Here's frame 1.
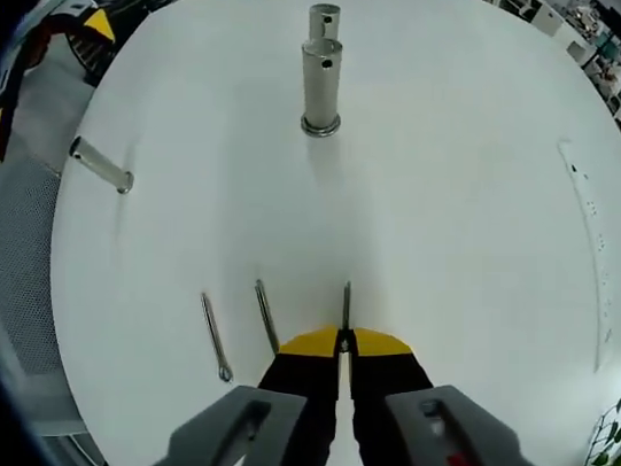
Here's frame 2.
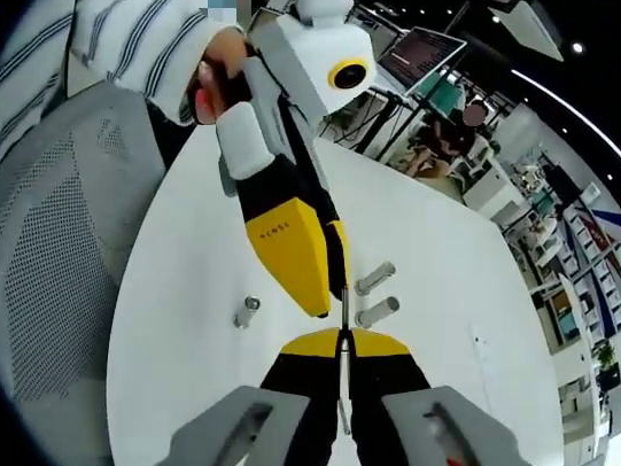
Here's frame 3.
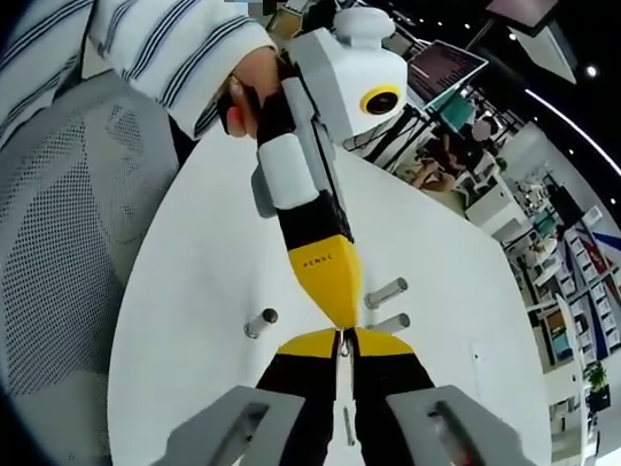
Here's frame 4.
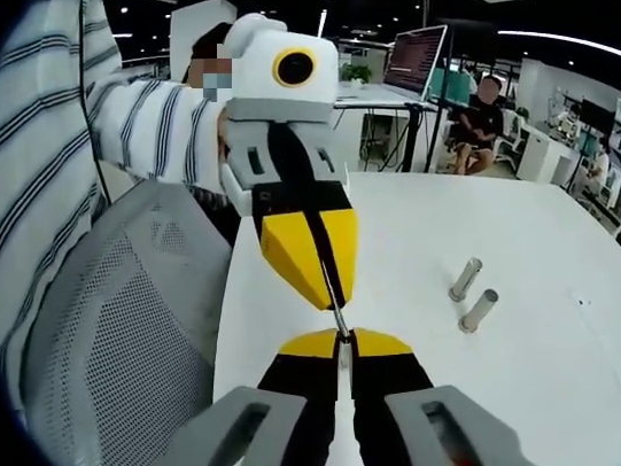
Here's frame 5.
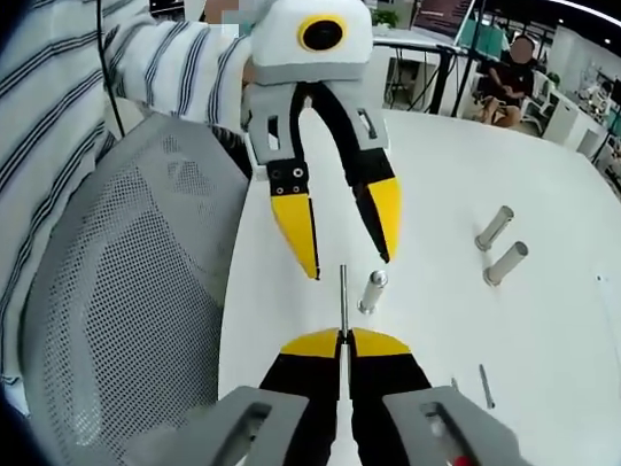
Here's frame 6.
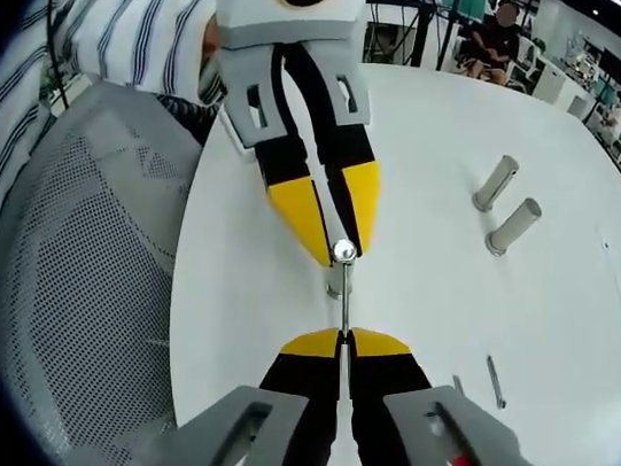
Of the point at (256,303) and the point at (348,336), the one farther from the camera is the point at (256,303).
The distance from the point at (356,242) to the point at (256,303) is 9.3 centimetres.
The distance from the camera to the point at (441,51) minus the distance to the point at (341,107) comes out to 110.2 centimetres.
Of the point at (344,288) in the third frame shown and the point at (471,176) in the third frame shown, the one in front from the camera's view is the point at (344,288) in the third frame shown.
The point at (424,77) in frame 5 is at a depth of 166.5 centimetres.
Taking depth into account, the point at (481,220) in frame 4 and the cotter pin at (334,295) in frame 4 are 46.5 centimetres apart.
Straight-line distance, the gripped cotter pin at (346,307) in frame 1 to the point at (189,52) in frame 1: 28.9 centimetres.
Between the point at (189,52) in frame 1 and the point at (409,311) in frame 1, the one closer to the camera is the point at (409,311) in frame 1.
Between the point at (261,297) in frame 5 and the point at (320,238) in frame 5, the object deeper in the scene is the point at (320,238) in frame 5.
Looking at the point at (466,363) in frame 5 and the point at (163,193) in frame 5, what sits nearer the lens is the point at (466,363) in frame 5.
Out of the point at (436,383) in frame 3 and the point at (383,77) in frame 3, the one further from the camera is the point at (436,383) in frame 3.
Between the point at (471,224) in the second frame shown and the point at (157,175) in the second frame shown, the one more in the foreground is the point at (157,175) in the second frame shown.
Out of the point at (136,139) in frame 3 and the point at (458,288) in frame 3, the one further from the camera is the point at (458,288) in frame 3.
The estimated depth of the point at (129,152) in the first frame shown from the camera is 15.8 centimetres.
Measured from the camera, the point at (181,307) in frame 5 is 22.7 centimetres away.
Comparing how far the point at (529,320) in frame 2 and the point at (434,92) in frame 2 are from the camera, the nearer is the point at (529,320) in frame 2.
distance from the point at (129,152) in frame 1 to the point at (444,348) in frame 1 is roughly 27.6 centimetres
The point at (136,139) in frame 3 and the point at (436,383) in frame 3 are 53.2 centimetres apart.
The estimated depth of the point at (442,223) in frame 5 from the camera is 28.0 centimetres.
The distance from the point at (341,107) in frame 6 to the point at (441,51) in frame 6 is 191.4 centimetres.
